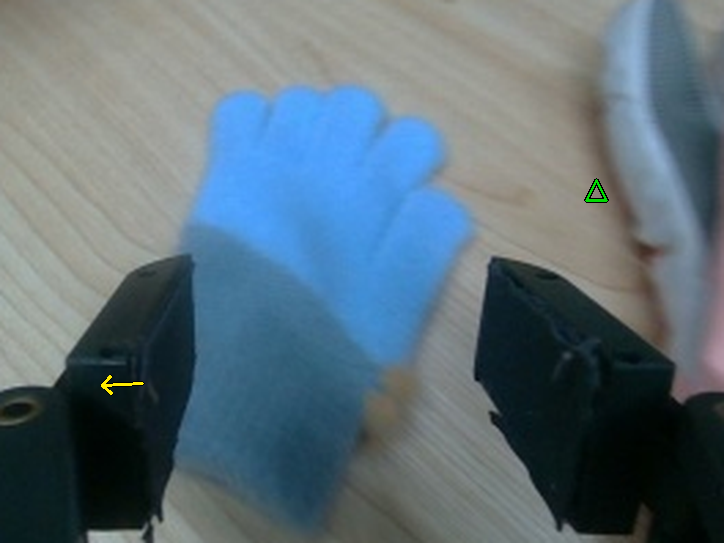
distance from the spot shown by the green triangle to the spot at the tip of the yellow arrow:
16.8 cm
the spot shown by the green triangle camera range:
19.5 cm
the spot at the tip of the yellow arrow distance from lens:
6.8 cm
